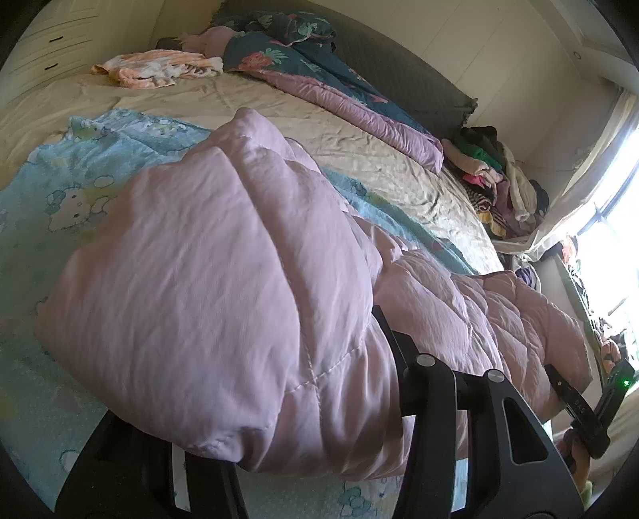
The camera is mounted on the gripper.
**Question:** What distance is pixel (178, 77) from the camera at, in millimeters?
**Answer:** Estimated at 582 millimeters.

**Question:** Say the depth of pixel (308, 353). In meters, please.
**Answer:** Pixel (308, 353) sits about 0.079 meters away.

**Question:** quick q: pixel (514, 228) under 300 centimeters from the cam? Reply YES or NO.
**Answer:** YES

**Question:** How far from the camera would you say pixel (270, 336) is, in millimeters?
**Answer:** It's roughly 75 millimeters from the lens.

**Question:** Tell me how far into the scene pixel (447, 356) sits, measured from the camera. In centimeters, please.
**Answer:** Close to 11.6 centimeters.

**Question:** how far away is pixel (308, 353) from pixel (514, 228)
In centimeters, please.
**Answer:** Just about 201.8 centimeters.

